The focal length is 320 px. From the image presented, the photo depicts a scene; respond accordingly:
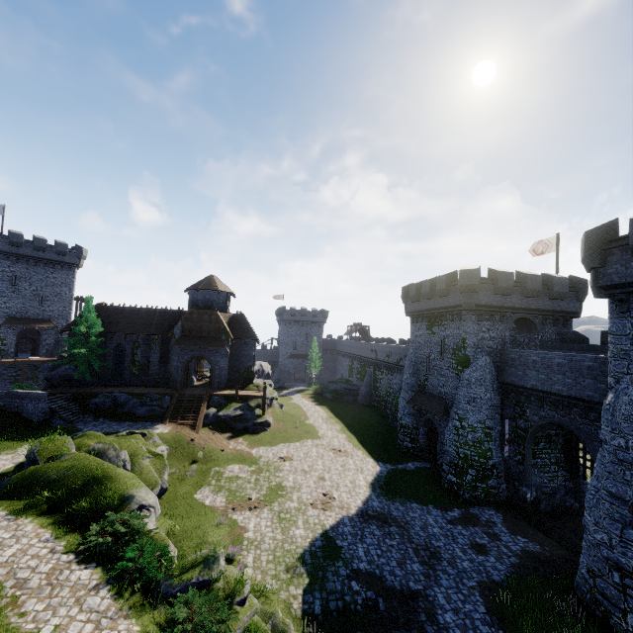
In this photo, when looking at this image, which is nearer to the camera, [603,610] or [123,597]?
[123,597]

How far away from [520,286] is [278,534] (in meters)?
24.6

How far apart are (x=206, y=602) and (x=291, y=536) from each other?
25.9ft

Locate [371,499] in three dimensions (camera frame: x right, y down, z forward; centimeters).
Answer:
(375, 1252, 2159)

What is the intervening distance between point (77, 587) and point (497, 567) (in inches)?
724

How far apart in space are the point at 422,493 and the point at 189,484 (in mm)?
16939

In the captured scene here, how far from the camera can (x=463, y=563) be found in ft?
53.5

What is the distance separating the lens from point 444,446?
2705cm

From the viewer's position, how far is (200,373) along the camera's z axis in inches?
1818

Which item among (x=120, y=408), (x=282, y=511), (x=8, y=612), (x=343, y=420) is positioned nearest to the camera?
(x=8, y=612)

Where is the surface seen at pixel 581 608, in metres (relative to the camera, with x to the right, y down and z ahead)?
(10.56, 11.67, 12.63)

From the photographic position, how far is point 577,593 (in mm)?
14711

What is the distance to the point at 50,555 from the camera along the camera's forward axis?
11234 millimetres

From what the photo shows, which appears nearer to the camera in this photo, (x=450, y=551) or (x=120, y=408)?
(x=450, y=551)

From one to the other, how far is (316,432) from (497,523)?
19.1m

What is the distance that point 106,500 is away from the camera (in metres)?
14.1

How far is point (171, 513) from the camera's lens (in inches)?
727

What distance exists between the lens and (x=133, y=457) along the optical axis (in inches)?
817

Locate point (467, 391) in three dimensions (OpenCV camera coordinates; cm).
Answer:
(1169, 579, 2453)

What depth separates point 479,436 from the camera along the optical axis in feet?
76.4

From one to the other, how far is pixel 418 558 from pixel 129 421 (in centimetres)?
2600

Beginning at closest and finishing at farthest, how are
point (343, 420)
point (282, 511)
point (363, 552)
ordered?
point (363, 552), point (282, 511), point (343, 420)
